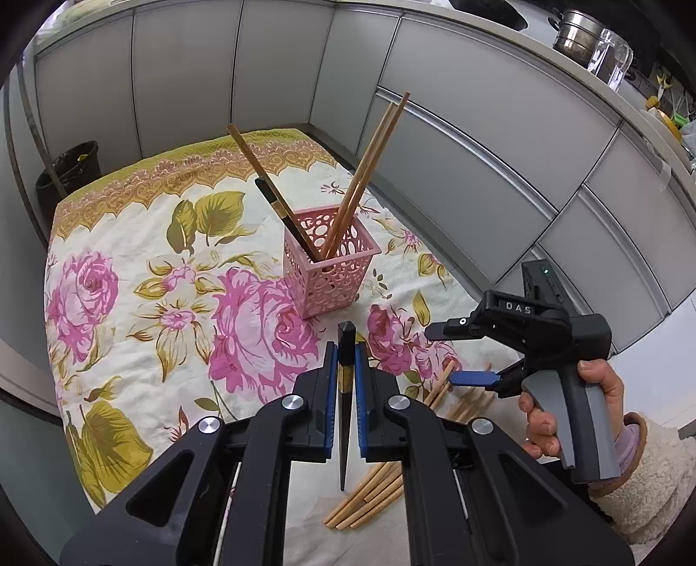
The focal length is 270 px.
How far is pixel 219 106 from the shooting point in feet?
2.683

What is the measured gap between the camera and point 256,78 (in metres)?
0.807

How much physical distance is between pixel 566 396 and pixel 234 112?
50.23 inches

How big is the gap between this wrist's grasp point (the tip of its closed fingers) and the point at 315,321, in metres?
0.183

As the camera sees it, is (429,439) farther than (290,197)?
No

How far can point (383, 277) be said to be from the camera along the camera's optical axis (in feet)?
1.216

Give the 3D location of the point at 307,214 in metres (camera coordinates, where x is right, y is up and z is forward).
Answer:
(-0.042, 0.073, 0.270)

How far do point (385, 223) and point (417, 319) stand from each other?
18.0 cm

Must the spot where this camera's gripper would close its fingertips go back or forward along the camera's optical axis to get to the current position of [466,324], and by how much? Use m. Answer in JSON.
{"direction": "forward", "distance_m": 0.071}

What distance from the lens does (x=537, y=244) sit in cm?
59.5

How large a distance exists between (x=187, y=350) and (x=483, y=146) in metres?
0.798

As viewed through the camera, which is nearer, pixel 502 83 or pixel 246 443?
pixel 246 443

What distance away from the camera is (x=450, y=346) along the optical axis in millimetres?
327

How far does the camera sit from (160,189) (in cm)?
36.1

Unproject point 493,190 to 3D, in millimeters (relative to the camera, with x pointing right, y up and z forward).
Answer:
(410, 266, 643)

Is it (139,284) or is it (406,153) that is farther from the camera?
(406,153)

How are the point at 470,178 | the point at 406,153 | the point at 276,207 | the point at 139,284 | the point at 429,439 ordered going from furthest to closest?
the point at 406,153 → the point at 470,178 → the point at 139,284 → the point at 276,207 → the point at 429,439

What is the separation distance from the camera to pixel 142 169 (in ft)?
1.225

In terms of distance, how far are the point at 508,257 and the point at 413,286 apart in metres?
0.502

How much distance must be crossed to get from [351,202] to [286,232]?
7.2 centimetres

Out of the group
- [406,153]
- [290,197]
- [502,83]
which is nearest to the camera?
[290,197]

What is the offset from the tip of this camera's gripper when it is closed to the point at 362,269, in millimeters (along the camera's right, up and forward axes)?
(15, 51, 145)

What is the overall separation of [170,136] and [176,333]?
3.190ft

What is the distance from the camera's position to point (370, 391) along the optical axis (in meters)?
0.085

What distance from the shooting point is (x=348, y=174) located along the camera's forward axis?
19.99 inches

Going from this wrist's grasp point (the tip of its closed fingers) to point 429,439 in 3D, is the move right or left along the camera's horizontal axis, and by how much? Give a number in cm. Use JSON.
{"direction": "right", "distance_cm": 2.2}

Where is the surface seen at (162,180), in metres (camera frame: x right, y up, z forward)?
(-0.335, 0.190, 0.373)
